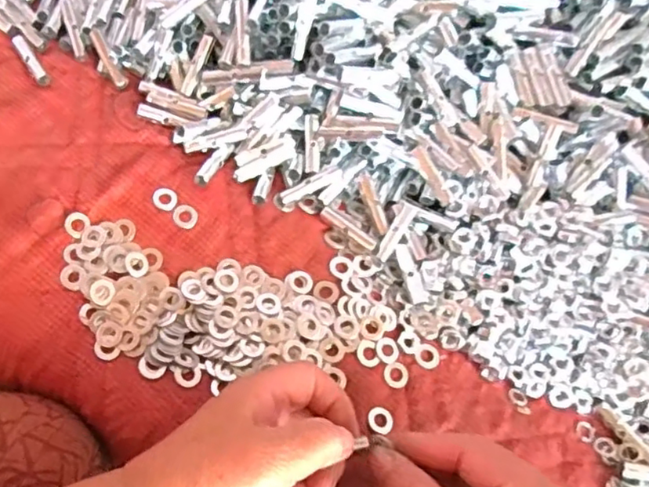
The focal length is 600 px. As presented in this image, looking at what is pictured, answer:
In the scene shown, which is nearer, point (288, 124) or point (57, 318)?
point (57, 318)

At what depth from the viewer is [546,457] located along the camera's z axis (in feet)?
1.269

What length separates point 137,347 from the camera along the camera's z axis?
34.5cm

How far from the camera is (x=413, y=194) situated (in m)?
0.440

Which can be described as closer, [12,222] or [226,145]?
[12,222]

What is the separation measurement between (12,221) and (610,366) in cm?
38.3

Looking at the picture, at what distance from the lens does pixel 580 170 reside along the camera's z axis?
1.490 ft

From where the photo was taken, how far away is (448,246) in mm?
426

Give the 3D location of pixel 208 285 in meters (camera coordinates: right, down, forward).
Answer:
(-0.074, 0.027, 0.374)

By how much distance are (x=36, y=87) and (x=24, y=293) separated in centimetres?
15.4

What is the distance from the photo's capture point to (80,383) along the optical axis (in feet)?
1.090

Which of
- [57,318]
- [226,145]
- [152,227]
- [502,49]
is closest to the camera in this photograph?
[57,318]

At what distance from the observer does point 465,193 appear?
43.5 centimetres

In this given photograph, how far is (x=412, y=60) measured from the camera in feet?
1.470

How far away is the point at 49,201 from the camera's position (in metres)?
0.355

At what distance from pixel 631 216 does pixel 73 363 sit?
14.56 inches

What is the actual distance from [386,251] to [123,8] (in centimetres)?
25.5

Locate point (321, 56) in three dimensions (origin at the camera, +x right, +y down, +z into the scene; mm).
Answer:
(-5, -120, 407)

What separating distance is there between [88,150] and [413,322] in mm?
239

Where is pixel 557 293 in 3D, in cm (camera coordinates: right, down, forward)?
(14.2, 3.3, 42.0)

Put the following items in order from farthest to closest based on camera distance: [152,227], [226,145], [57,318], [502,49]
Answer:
[502,49]
[226,145]
[152,227]
[57,318]

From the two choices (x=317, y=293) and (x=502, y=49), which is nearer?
(x=317, y=293)

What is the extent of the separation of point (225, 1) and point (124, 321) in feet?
0.751
